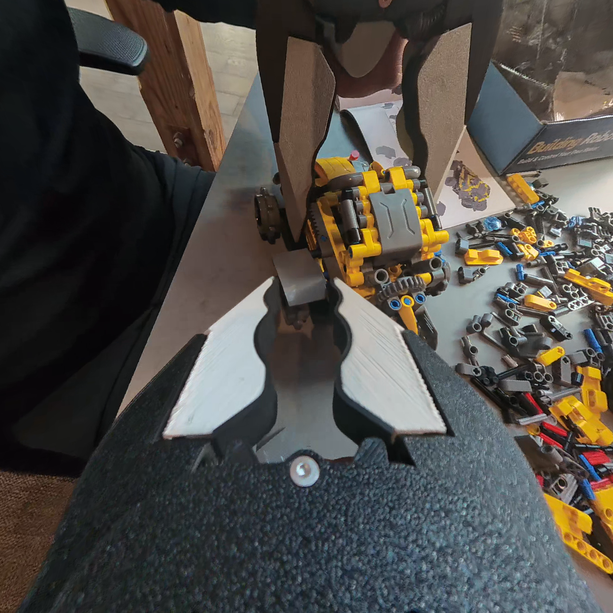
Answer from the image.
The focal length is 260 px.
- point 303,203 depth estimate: 15.6 cm
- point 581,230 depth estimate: 25.8 cm
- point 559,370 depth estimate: 20.2 cm
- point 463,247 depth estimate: 23.5 cm
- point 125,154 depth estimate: 27.5 cm
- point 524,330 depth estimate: 21.6 cm
